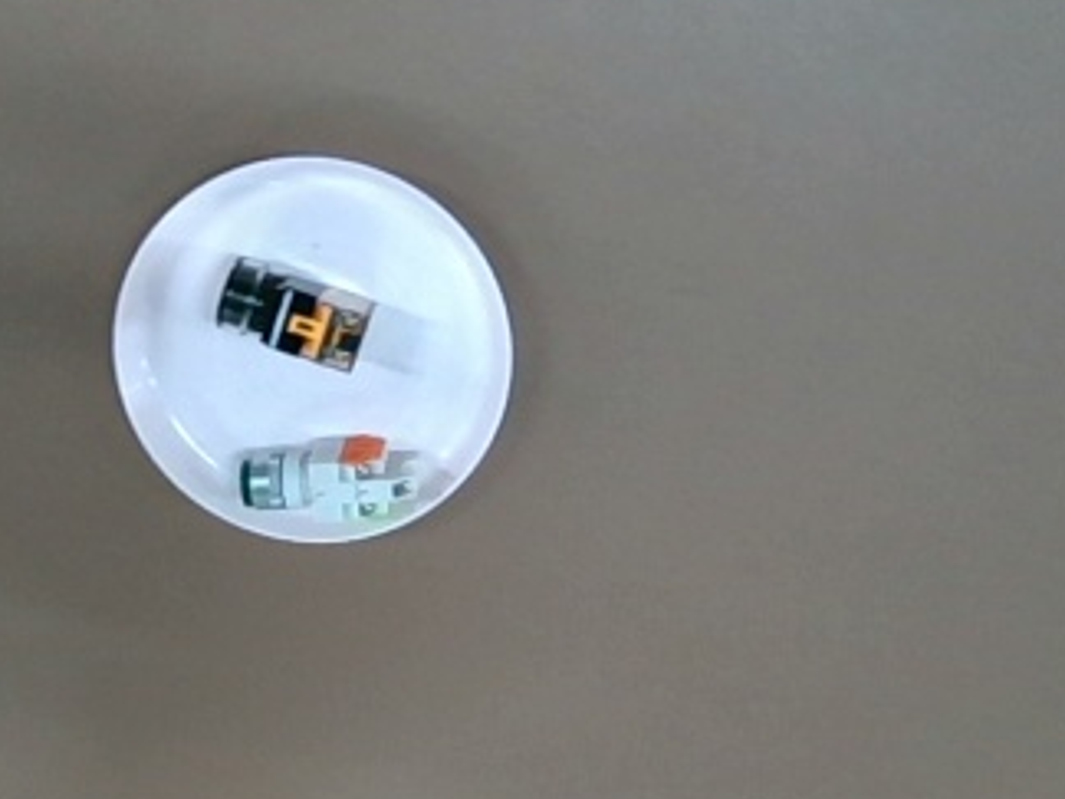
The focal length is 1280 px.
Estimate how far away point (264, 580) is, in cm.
64.0
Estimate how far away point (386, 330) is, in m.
0.600
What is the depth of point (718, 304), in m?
0.595
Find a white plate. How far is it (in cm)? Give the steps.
Location: (208, 396)
Edges: (116, 350), (511, 350)
Apparent size = 511 − 116 = 395 px
Real size ≈ 18.5 cm
Distance = focal length × real size / apparent size = 1280 × 18.5 / 395 = 59.9 cm
